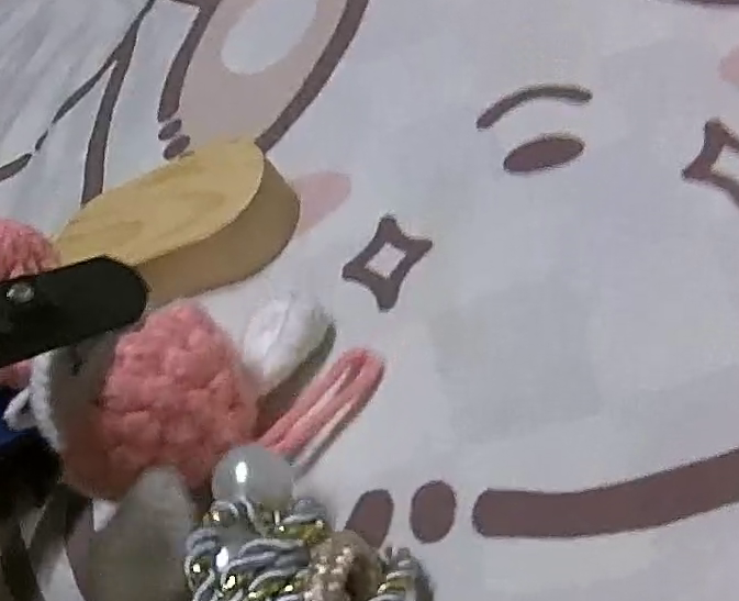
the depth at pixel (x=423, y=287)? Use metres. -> 0.225 metres from the camera.
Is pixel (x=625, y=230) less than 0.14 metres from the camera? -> no
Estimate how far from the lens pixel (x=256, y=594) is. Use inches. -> That's 5.0 inches.
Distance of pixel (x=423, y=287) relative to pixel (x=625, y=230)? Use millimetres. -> Approximately 57 millimetres.
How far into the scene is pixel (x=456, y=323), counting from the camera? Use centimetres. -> 21.2 centimetres from the camera.
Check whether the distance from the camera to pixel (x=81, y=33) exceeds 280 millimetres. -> yes
